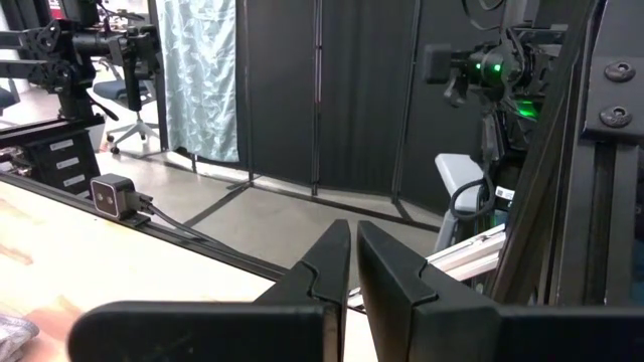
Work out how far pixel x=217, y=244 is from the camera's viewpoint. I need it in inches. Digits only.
15.1
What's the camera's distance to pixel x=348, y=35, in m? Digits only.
1.773
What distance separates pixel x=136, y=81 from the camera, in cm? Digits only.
71.1
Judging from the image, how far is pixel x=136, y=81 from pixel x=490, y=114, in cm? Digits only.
70.6
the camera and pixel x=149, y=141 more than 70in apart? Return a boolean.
true
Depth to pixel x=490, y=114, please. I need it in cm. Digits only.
40.4
